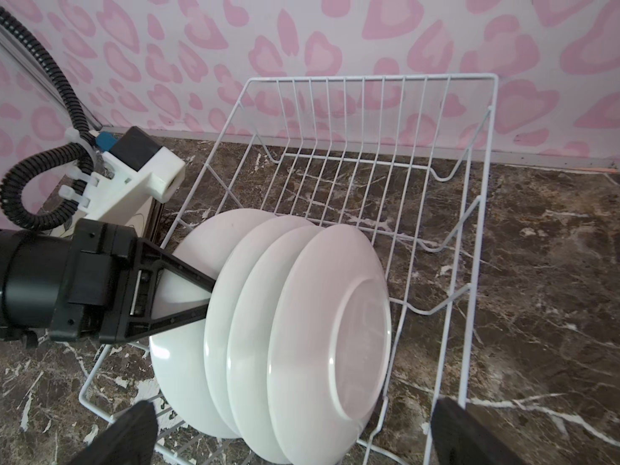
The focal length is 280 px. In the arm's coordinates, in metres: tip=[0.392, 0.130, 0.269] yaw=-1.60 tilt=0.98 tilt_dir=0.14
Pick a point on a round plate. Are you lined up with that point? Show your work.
Round plate: pixel (332, 329)
Going straight down, the gripper lands at: (339, 417)
Error right in the image ≈ 0.002 m
Error up in the image ≈ 0.054 m
Image right, in the arm's axes = (cos(yaw), sin(yaw)) = (cos(-1.60), sin(-1.60)) = (-0.029, -1.000)
Image up, in the arm's axes = (-sin(yaw), cos(yaw)) = (1.000, -0.029)
Move = error right · image right + error up · image up = 0.002 · (-0.029, -1.000) + 0.054 · (1.000, -0.029) = (0.054, -0.004) m
New position = tip + move = (0.392, 0.130) + (0.054, -0.004) = (0.446, 0.126) m
Length of the move = √(0.054² + (-0.004)²) = 0.054 m
Lined up (within 0.02 m)? 0.054 ≥ 0.02, so no
